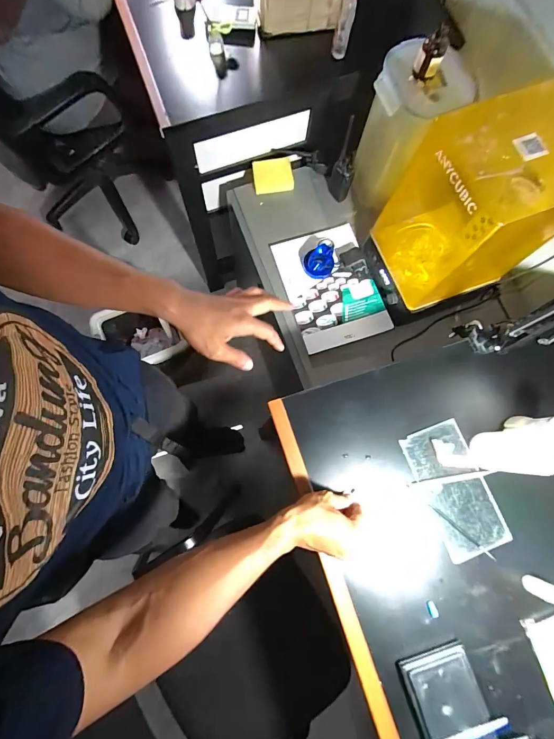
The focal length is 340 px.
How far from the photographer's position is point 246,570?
400 millimetres

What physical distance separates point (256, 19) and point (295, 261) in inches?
20.55

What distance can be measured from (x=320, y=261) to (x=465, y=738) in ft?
2.716

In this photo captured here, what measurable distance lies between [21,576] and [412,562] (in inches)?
20.59

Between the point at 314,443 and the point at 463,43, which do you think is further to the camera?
the point at 463,43

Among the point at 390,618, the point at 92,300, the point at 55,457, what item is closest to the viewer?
the point at 55,457

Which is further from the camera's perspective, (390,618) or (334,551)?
(390,618)

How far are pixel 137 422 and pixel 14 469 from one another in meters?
0.265

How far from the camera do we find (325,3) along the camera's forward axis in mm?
709

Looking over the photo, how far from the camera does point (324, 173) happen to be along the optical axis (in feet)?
2.999

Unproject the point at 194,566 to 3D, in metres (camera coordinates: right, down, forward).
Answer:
(-0.096, 0.223, 0.380)

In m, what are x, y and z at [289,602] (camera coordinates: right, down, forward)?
(0.025, 0.610, 0.898)

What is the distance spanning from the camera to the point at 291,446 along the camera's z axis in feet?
1.890

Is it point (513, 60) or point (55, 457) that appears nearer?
point (55, 457)

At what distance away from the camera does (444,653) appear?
51.0cm

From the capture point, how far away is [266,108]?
2.471 ft

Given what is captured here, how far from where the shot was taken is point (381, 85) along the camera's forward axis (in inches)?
25.90

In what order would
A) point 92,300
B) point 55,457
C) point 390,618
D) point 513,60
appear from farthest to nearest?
point 513,60 → point 390,618 → point 92,300 → point 55,457

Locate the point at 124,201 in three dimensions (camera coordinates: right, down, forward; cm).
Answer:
(-67.8, -73.3, 145.2)

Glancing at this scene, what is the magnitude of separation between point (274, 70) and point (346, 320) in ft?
1.956

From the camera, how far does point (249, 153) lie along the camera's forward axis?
86.7 cm

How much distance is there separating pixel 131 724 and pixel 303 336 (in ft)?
2.978

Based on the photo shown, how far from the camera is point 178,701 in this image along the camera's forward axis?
2.515 ft
